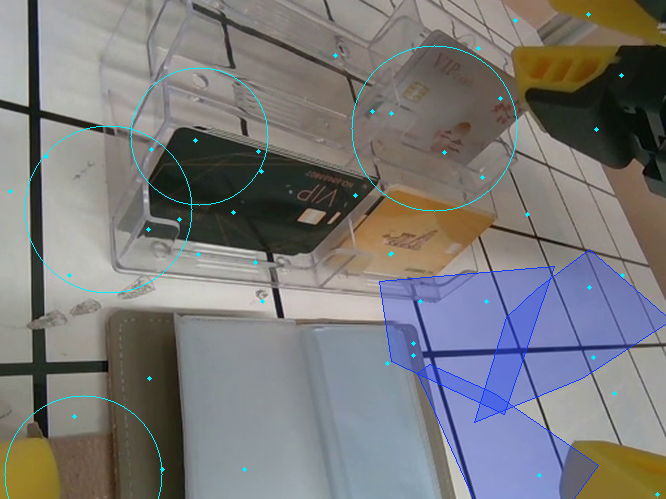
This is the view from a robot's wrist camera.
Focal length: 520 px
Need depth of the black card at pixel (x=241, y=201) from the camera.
It's roughly 7.9 inches from the lens.

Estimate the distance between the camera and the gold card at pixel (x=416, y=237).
10.6 inches, roughly.

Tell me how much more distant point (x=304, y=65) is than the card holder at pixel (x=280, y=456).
5.8 inches more distance.

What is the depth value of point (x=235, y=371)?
Somewhere near 7.4 inches.

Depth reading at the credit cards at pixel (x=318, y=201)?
Maybe 8.5 inches.

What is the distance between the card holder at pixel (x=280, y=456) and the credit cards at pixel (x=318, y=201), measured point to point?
The distance is about 4.0 inches.

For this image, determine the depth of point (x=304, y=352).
The depth is 8.4 inches.

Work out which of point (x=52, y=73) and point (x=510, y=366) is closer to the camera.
I'd say point (x=52, y=73).

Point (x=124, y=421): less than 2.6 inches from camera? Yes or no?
no

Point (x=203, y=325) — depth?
About 7.4 inches.

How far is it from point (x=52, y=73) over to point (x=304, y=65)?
Close to 6.5 inches.

